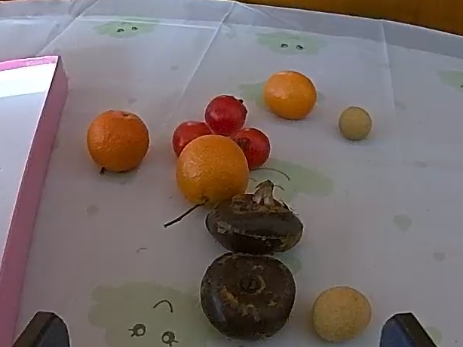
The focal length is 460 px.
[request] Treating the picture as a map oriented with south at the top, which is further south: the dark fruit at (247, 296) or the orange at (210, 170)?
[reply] the orange
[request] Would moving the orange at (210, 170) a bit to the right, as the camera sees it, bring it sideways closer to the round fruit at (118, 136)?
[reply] no
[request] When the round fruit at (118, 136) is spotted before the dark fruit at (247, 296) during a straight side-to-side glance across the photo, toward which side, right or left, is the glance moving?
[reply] right
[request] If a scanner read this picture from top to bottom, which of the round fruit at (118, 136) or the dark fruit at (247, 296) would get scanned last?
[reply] the dark fruit
